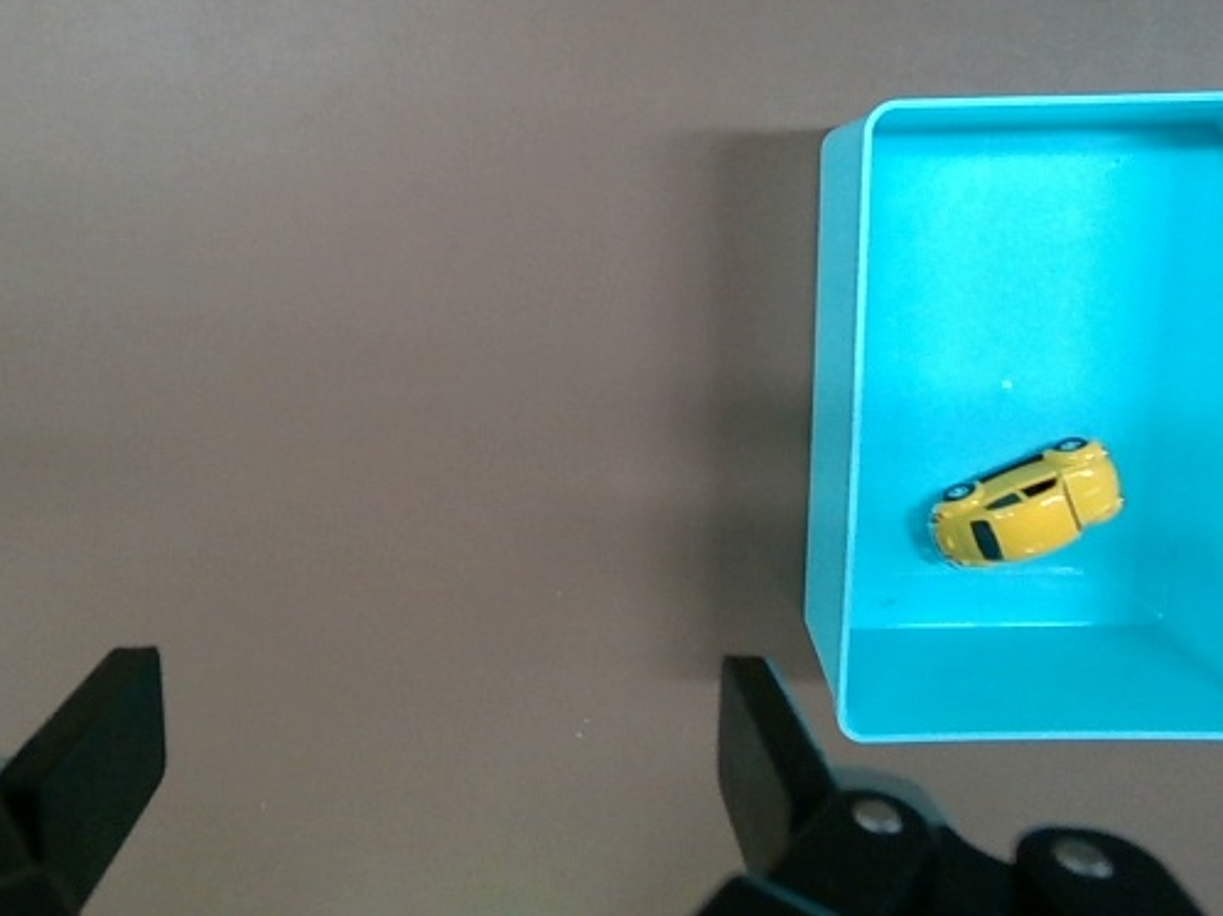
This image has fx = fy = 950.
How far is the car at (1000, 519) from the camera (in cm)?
52.4
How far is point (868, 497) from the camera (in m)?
0.564
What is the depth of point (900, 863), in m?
0.097
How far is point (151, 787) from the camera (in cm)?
14.5
